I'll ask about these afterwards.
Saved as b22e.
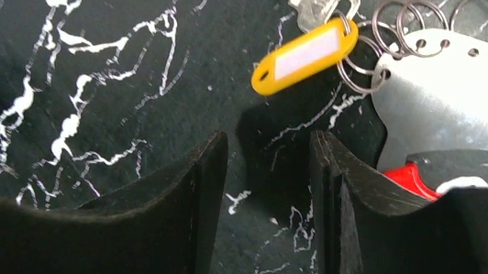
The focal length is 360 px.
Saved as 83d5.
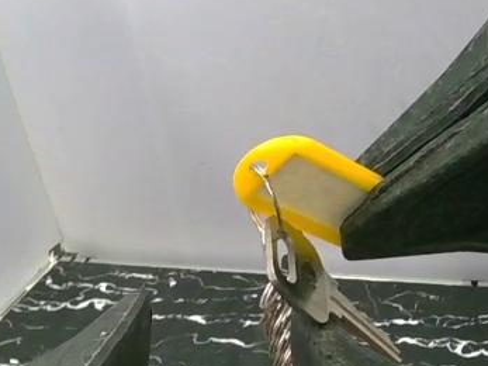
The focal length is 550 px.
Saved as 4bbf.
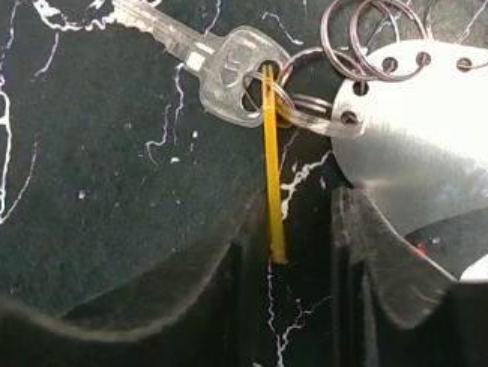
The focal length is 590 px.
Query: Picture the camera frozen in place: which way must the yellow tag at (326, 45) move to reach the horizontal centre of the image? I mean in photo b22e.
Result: Left.
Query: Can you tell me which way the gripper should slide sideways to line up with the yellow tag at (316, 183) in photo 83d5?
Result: Right.
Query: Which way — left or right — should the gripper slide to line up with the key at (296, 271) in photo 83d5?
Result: Right.
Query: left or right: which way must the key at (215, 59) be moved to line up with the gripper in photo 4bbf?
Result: Right.
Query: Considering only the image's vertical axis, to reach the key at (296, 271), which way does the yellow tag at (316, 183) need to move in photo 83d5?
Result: Down.
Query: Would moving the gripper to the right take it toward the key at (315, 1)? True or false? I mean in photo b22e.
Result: True.
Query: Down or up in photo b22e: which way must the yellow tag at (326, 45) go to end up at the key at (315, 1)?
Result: Up.
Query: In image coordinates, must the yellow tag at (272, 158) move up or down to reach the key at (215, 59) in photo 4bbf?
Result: Up.
